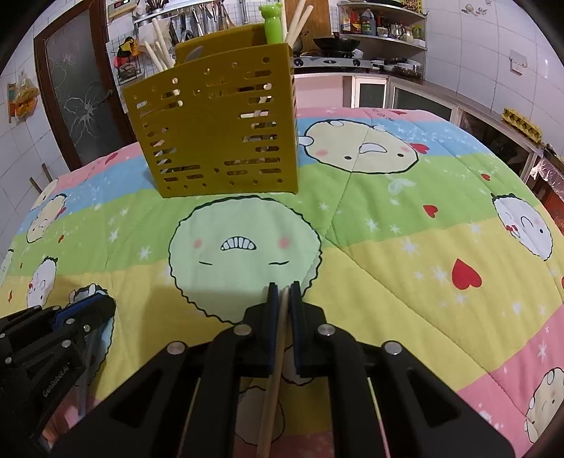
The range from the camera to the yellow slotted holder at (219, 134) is 162mm.
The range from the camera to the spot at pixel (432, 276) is 116mm.
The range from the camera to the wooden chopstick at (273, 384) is 87mm.
